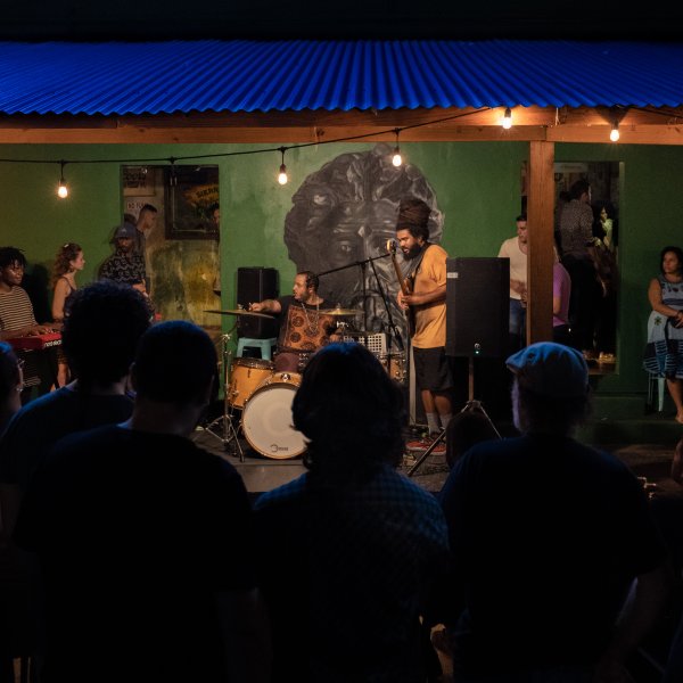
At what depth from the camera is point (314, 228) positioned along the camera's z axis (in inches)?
407

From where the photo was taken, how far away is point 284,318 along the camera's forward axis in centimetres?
950

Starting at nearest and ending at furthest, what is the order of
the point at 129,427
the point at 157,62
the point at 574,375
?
the point at 129,427
the point at 574,375
the point at 157,62

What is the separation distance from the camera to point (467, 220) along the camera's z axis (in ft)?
33.5

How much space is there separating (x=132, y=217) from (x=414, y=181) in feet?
12.4

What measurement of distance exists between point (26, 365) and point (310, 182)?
3739mm

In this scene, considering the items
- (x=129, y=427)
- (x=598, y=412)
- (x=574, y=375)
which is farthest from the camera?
(x=598, y=412)

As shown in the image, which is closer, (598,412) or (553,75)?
(553,75)

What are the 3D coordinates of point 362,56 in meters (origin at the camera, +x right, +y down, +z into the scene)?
(0.19, -2.60, 8.11)

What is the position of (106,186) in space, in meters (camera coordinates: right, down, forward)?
(-2.79, -1.85, 10.55)

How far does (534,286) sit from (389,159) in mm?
4044

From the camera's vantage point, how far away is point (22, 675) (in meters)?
3.45

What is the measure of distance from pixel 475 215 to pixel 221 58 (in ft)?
11.7

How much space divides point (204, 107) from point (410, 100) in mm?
1411

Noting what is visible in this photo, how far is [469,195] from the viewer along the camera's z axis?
33.4ft

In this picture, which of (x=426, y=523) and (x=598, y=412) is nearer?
(x=426, y=523)

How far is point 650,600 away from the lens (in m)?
2.48

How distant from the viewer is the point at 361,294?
34.0 ft

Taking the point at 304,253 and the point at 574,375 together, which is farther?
the point at 304,253

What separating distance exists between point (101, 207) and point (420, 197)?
3.76 m

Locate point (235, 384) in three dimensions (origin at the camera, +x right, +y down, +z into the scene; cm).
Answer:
(-106, 43, 888)

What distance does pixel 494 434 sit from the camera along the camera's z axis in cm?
424

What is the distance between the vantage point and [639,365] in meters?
10.2
